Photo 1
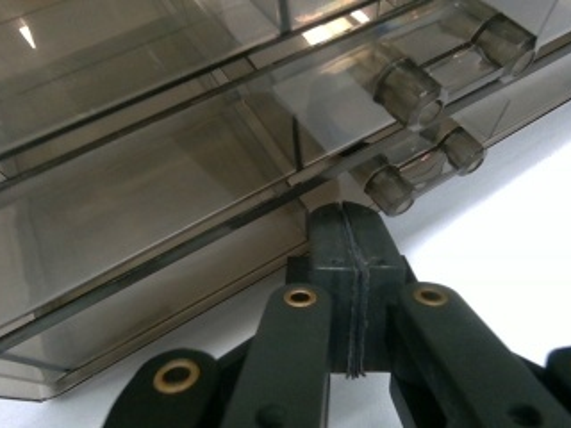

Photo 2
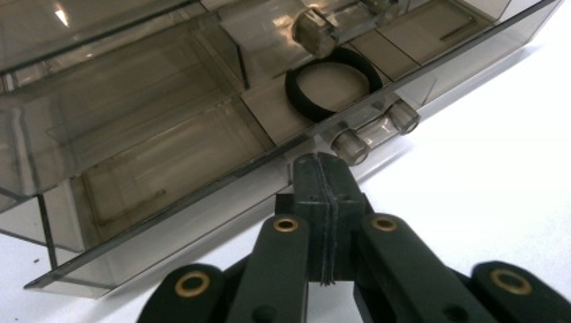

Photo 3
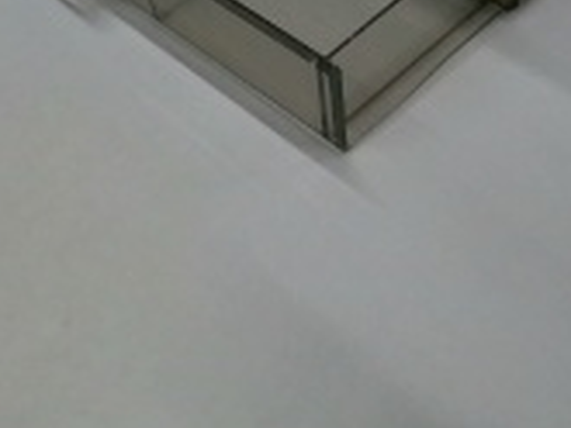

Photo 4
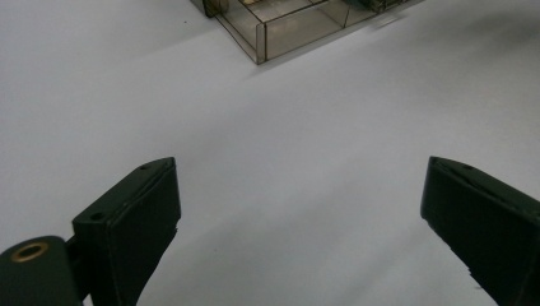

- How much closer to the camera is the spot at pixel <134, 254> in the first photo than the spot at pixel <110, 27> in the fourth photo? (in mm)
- 148 mm
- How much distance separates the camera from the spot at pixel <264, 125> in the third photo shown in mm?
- 209 mm
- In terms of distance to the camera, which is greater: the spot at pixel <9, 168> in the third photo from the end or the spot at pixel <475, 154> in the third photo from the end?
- the spot at pixel <475, 154> in the third photo from the end
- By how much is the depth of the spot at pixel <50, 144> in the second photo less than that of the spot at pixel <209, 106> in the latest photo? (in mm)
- 98 mm
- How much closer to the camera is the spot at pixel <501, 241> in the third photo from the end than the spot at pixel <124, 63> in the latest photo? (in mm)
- 88 mm
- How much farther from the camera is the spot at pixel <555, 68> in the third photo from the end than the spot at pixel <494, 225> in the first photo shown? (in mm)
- 31 mm
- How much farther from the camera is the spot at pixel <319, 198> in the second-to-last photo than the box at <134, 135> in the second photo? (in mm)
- 107 mm
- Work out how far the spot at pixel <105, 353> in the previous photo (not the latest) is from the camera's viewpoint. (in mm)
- 173 mm
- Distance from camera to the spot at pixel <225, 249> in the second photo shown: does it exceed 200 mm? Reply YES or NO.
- NO
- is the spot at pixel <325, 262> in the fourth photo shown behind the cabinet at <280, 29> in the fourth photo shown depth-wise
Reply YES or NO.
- NO
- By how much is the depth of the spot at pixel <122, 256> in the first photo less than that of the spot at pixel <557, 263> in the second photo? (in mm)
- 35 mm
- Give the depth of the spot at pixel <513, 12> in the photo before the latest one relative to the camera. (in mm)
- 228 mm
